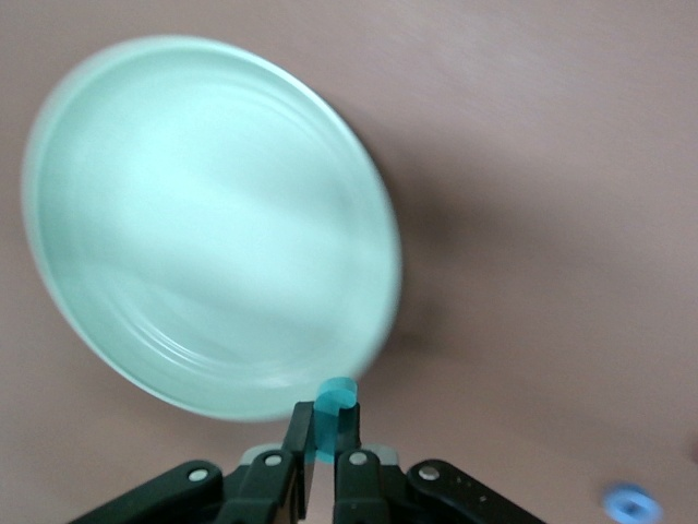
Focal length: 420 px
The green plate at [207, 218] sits 228 mm from the camera.
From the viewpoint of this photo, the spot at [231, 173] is 216 mm away.
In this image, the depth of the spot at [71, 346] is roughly 282 mm.
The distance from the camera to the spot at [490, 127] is 193 mm.
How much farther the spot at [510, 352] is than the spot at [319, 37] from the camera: 38 mm.
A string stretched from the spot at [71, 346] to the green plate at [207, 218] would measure 147 mm.
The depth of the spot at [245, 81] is 190 mm.
